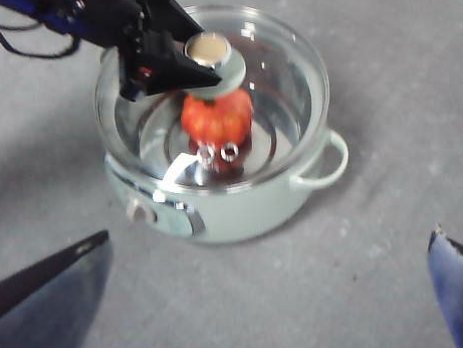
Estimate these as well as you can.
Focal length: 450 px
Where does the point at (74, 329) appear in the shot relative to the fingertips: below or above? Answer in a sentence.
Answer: The point at (74, 329) appears below the fingertips in the shot.
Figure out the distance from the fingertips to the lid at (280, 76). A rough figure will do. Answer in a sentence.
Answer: The Euclidean distance from the gripper fingertips to the lid at (280, 76) is 42 cm.
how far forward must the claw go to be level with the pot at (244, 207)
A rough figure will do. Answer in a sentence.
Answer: Ignoring sideways offset, the pot at (244, 207) is ahead of the fingertips along the approach axis by 27 cm.
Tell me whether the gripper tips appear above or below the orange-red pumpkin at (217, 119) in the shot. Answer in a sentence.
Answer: In the shot, the gripper tips are below the orange-red pumpkin at (217, 119).
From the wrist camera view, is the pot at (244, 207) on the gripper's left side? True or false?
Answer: True.
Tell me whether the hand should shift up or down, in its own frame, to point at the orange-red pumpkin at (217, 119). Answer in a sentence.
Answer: In the gripper's frame, the vertical direction toward the orange-red pumpkin at (217, 119) is down.
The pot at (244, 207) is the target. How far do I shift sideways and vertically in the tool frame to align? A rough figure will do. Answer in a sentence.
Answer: Aligning the claw with the pot at (244, 207) in the end effector's frame takes 3 cm left and 13 cm down.
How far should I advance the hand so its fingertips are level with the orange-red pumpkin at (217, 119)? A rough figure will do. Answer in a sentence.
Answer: Counting only the direction the gripper points, the orange-red pumpkin at (217, 119) is ahead of the jaw tips by 35 cm.
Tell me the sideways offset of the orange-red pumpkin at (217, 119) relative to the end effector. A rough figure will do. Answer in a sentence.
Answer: Seen from the wrist camera, the orange-red pumpkin at (217, 119) is offset from the fingertips by 6 cm left.
